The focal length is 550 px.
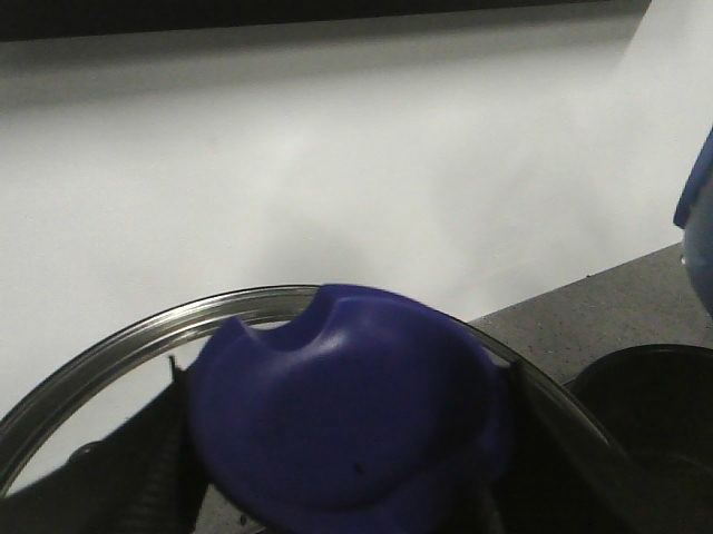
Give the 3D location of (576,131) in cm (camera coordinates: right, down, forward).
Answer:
(19.0, -9.8, 48.0)

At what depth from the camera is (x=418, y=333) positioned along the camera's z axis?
11.9cm

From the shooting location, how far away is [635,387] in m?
0.338

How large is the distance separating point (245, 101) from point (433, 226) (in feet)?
0.638

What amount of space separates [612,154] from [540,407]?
48.6cm

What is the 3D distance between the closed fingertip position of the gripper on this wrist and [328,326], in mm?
17

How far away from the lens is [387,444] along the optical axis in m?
0.105

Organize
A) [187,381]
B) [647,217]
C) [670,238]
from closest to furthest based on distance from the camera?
[187,381]
[647,217]
[670,238]

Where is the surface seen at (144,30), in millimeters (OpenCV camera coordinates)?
(-86, -87, 224)

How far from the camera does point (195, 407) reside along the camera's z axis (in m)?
0.097

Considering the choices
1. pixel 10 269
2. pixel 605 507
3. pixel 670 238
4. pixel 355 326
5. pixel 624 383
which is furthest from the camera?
pixel 670 238

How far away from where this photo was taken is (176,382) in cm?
9.6

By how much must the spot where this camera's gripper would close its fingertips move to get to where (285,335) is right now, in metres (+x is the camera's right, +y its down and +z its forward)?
(-0.015, -0.013, 0.004)

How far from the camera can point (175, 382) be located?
9.3 cm

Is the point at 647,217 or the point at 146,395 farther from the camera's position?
the point at 647,217

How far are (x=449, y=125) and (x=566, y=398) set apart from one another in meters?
0.279

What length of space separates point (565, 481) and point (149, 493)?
0.211 feet

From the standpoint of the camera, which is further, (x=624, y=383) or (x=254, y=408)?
(x=624, y=383)

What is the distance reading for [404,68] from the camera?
362mm

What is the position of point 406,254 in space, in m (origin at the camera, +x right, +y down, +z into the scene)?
(0.040, 0.008, 0.448)

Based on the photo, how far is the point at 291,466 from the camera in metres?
0.100

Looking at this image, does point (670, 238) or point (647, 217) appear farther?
point (670, 238)

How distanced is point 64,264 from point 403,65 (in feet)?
0.783

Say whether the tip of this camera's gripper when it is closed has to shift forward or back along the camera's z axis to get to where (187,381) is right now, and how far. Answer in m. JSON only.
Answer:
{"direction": "back", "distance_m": 0.017}

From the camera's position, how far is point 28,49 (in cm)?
25.5

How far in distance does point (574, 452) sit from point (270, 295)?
0.422ft

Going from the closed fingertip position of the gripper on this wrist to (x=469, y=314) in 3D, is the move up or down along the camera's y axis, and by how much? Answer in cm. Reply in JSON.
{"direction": "down", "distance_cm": 3.5}
